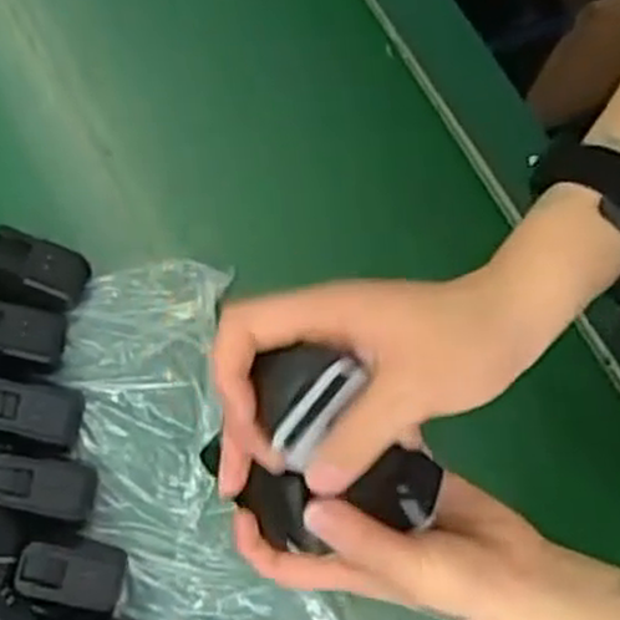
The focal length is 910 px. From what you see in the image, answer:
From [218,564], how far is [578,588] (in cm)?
22.4

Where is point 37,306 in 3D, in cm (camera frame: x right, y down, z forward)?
(-17.6, -0.2, 57.6)

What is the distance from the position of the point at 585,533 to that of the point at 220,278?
29.0 centimetres

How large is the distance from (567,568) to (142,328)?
0.30 metres

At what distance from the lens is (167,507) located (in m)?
0.57

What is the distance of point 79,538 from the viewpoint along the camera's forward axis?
1.836ft

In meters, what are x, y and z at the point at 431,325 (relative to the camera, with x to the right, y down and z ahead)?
(0.046, 0.006, 0.356)

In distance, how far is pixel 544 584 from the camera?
0.42 m

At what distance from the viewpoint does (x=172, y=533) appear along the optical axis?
0.56m

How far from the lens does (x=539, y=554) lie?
0.43 metres

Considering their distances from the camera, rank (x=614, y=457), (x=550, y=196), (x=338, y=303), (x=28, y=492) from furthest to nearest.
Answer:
(x=614, y=457), (x=28, y=492), (x=550, y=196), (x=338, y=303)

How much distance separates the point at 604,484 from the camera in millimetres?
627

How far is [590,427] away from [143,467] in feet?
1.00

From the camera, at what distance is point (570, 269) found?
1.243ft

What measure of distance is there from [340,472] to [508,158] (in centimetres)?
35.2

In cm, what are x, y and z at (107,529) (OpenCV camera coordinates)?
(-12.7, 13.7, 56.7)

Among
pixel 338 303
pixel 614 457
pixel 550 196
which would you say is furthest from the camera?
pixel 614 457

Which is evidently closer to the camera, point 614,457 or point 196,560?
point 196,560

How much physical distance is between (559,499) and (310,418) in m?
0.34

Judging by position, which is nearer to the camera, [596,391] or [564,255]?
[564,255]

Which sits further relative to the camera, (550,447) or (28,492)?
(550,447)

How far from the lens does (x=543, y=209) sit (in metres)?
0.39

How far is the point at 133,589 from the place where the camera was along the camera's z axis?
0.56 meters
